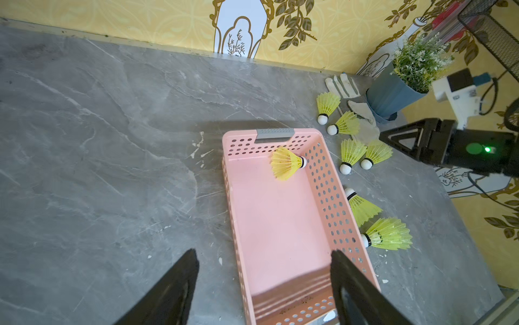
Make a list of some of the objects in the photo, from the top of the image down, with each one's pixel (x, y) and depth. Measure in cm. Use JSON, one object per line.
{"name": "potted plant", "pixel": [414, 65], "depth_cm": 49.8}
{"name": "yellow shuttlecock", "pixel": [327, 103], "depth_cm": 49.8}
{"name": "yellow shuttlecock", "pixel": [348, 123], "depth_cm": 49.2}
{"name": "yellow shuttlecock", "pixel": [352, 150], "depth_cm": 45.5}
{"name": "yellow shuttlecock", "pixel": [284, 163], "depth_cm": 38.3}
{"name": "yellow shuttlecock", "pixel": [362, 210], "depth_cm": 39.2}
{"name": "pink plastic basket", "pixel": [285, 234], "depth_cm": 35.3}
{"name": "yellow shuttlecock", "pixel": [391, 234], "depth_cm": 37.6}

